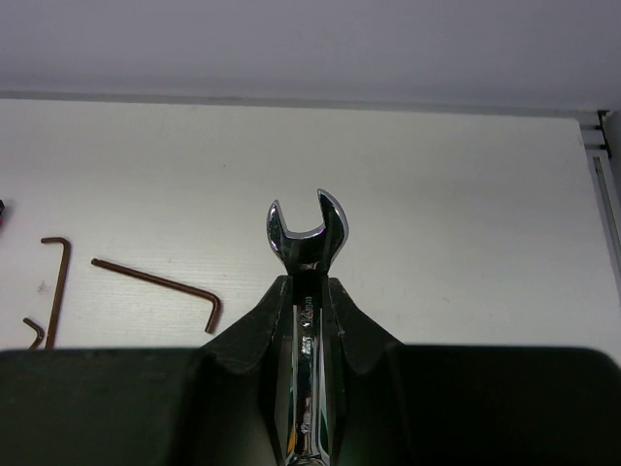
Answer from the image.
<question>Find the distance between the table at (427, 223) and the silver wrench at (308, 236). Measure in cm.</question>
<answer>32.0 centimeters</answer>
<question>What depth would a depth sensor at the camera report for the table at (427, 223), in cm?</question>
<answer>42.7 centimeters</answer>
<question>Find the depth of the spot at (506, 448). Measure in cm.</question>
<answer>2.8 centimeters</answer>
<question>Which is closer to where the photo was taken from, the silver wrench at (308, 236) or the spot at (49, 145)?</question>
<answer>the silver wrench at (308, 236)</answer>
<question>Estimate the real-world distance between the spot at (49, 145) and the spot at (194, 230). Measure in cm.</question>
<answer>23.7 centimeters</answer>
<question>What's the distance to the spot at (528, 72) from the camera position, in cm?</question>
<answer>44.0 centimeters</answer>
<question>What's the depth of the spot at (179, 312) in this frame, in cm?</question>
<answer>40.0 centimeters</answer>
